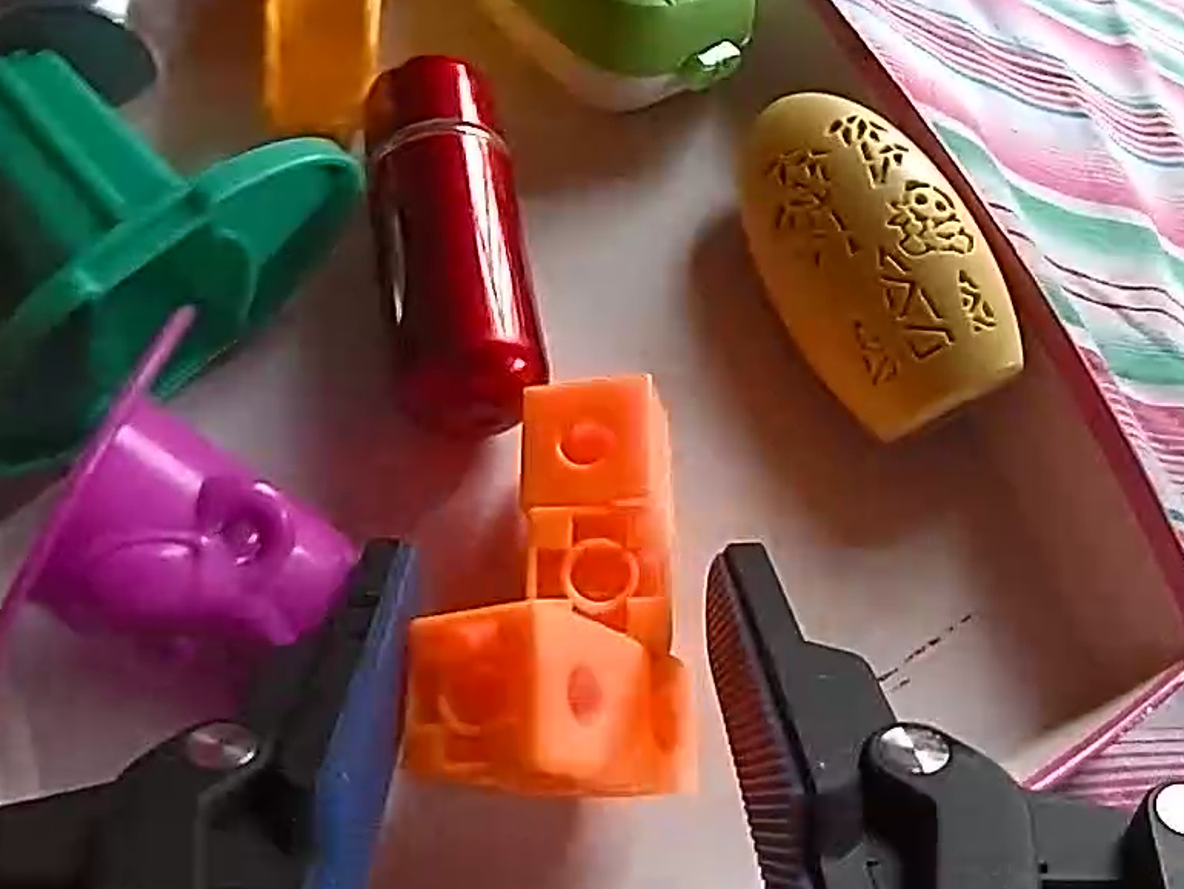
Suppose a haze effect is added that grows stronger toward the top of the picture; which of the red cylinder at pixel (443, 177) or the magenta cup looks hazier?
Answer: the red cylinder
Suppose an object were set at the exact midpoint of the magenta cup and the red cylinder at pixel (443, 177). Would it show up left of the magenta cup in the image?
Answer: no
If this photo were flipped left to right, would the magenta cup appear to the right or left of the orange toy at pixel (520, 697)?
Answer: right
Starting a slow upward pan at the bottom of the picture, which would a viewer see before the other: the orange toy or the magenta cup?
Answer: the orange toy
